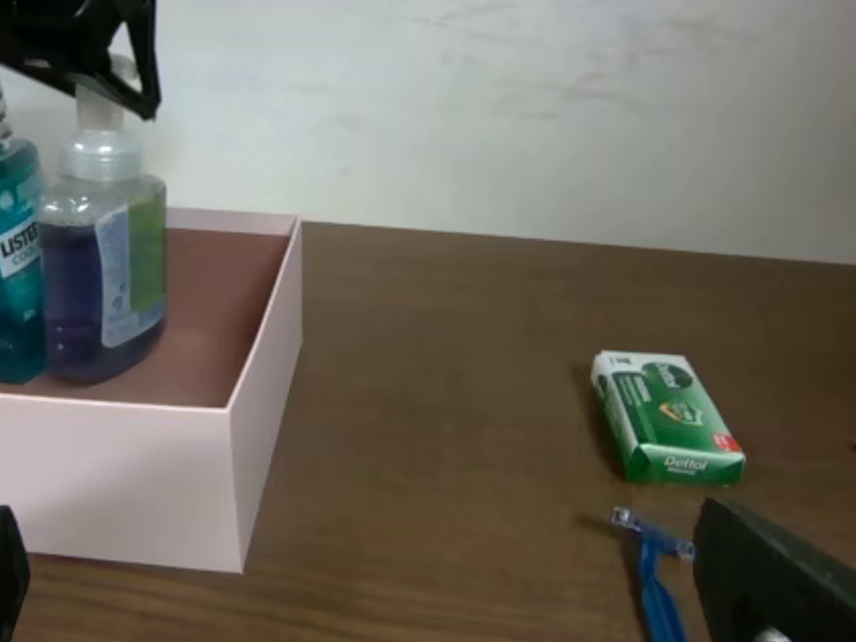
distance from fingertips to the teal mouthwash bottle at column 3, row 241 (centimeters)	32.3
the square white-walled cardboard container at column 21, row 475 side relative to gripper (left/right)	left
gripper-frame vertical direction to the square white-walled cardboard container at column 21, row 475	down
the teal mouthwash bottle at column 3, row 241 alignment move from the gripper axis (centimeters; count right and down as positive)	(-18.4, 4.8)
